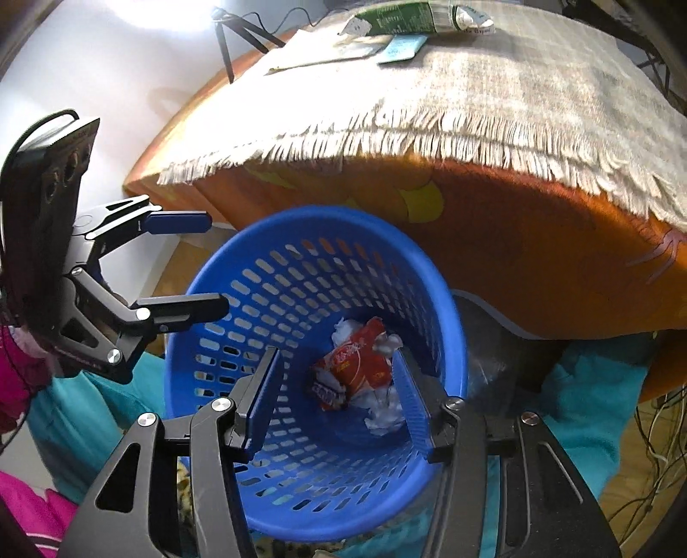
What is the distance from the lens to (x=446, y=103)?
124 millimetres

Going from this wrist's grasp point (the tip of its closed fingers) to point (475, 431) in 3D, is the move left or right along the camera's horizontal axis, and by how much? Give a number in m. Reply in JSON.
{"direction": "right", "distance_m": 0.037}

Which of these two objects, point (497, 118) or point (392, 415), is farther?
point (392, 415)

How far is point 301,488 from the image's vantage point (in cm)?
18.7

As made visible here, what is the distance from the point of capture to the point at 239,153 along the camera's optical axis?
0.188 m

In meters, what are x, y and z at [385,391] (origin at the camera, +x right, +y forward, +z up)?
(0.060, 0.313, -0.134)

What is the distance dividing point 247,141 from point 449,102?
16.2 cm

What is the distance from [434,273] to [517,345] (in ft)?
0.842

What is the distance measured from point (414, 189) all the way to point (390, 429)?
0.292m

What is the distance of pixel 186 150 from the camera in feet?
0.898

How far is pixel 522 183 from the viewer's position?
0.309ft

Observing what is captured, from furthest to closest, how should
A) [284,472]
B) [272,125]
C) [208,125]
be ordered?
[208,125] > [284,472] > [272,125]

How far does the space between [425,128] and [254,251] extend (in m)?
0.180

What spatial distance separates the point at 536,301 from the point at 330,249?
18.2cm

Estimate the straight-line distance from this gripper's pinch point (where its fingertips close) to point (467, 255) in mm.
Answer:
113

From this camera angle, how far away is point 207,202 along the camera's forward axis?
0.339m

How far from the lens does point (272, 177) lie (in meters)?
0.194

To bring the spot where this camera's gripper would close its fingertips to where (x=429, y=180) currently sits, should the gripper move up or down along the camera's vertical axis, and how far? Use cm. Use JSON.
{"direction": "up", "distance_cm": 9.2}

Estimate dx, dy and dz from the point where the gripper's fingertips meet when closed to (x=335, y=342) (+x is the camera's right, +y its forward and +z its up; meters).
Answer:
(-0.004, 0.257, -0.047)

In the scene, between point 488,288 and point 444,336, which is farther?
point 488,288

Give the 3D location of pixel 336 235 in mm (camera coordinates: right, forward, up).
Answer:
(-1, 210, 40)

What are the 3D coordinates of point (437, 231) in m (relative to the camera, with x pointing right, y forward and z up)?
(0.065, 0.163, 0.035)

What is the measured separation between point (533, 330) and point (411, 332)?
16.0 centimetres

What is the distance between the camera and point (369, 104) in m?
0.148

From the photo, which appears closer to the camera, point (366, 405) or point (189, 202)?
point (366, 405)

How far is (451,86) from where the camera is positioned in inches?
5.04

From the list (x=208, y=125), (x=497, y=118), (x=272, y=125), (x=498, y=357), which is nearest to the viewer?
(x=497, y=118)
